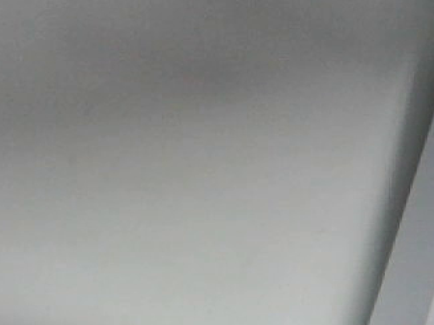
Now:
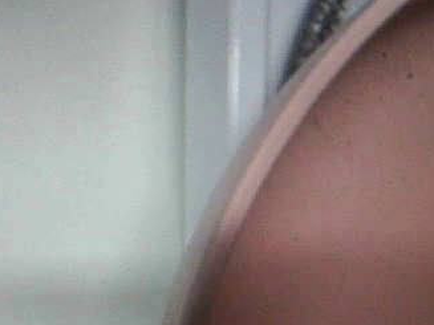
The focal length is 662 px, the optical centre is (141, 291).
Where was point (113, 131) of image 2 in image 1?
[346, 195]
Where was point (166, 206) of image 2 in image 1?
[364, 255]
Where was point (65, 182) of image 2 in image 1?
[306, 220]
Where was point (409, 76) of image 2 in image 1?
out of view
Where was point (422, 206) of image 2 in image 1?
out of view
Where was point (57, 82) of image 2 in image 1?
[321, 152]
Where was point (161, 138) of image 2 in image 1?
[374, 208]
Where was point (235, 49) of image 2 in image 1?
out of view
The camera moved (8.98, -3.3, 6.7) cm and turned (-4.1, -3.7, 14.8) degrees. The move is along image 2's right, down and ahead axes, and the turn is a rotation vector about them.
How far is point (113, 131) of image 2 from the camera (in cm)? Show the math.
In image 1: (346, 195)
Lens distortion: small
With the camera's turn undone = (346, 195) rotated by (4.1, 3.7, -14.8) degrees = (358, 87)
Shift in x = 358 − 113 = 245 px
Pixels from centre = 358 − 141 = 217 px
Depth = (focal length × move right − pixels from centre × move ahead) ÷ shift = (662 × 8.98 − 217 × 6.7) ÷ 245 = (5944.76 − 1453.9) ÷ 245 = 4490.86 ÷ 245 = 18.3 cm
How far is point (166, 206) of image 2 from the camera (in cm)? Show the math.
In image 1: (364, 255)
Lens distortion: small
With the camera's turn undone = (364, 255) rotated by (4.1, 3.7, -14.8) degrees = (391, 143)
Shift in x = 391 − 166 = 225 px
Pixels from centre = 391 − 141 = 250 px
Depth = (focal length × move right − pixels from centre × move ahead) ÷ shift = (662 × 8.98 − 250 × 6.7) ÷ 225 = (5944.76 − 1675) ÷ 225 = 4269.76 ÷ 225 = 19.0 cm
